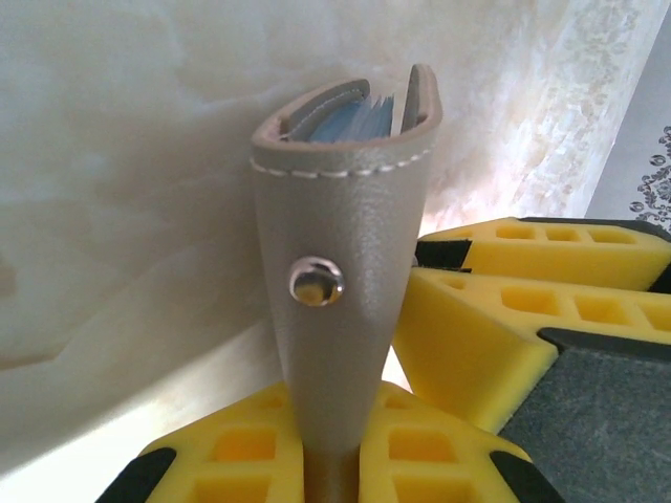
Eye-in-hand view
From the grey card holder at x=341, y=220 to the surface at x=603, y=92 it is 0.383 metres.
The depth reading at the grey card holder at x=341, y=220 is 0.049 metres.
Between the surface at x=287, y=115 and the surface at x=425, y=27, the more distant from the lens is the surface at x=425, y=27.
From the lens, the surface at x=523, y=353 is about 0.068 metres away.
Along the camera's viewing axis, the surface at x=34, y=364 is 0.070 metres out.
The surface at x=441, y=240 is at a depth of 0.111 metres.
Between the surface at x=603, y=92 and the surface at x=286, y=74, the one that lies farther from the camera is the surface at x=603, y=92.
